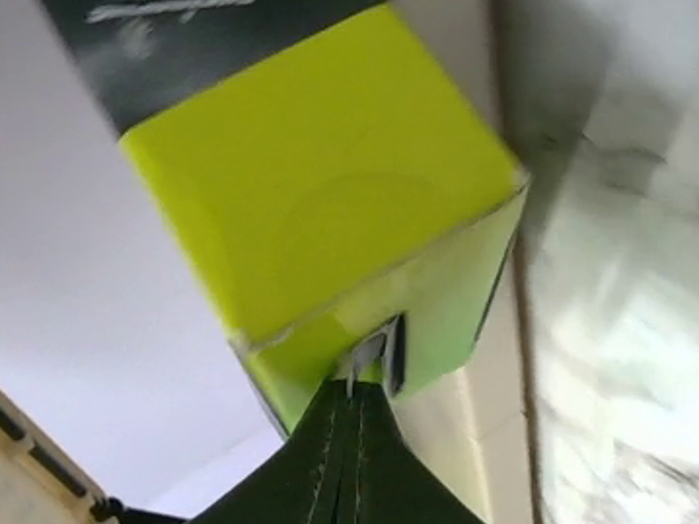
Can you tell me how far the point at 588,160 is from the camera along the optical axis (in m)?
0.17

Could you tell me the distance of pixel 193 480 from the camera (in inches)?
42.20

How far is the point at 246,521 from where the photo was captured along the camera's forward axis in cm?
8.1

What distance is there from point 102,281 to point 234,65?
533 mm

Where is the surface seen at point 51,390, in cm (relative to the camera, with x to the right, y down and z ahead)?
(-27.7, 12.0, 71.6)

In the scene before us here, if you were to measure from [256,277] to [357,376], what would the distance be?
0.122 feet

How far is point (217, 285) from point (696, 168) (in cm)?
8.8

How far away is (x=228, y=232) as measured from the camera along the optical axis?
0.403ft

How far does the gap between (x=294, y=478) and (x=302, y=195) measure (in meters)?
0.05

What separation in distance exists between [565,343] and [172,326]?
573 millimetres

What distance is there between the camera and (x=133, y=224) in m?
0.60

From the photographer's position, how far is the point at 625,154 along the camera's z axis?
0.15 meters

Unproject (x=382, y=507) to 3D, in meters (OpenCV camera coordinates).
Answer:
(0.004, 0.027, 0.084)

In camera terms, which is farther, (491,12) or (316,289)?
(491,12)

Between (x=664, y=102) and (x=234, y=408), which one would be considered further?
(x=234, y=408)

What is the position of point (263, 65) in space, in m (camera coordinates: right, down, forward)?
(-0.015, -0.034, 0.135)

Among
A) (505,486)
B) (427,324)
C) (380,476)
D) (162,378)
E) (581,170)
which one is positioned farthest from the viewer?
(162,378)

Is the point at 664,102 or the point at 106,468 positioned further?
the point at 106,468

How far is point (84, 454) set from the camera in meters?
0.86

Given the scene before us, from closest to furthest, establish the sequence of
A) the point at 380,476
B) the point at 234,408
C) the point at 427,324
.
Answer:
1. the point at 380,476
2. the point at 427,324
3. the point at 234,408

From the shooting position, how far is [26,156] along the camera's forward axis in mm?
496

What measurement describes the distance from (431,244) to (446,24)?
61 mm

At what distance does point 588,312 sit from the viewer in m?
0.20
